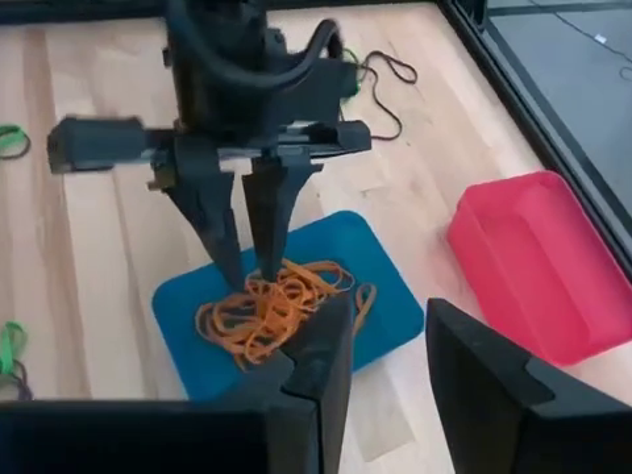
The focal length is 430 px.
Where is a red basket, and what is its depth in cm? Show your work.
Location: (558, 302)
Edges: (482, 308), (599, 234)
Span in the image = sqrt((599 - 482)**2 + (308 - 234)**2) = 138 px
Physical span ~ 14.0 cm
Depth = focal length * physical span / span in the image = 430 * 14.0 / 138 = 43.6 cm
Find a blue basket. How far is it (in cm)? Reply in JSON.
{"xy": [337, 238], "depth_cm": 40.2}
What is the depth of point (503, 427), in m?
0.064
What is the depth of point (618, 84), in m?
2.204
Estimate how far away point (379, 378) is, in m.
0.382
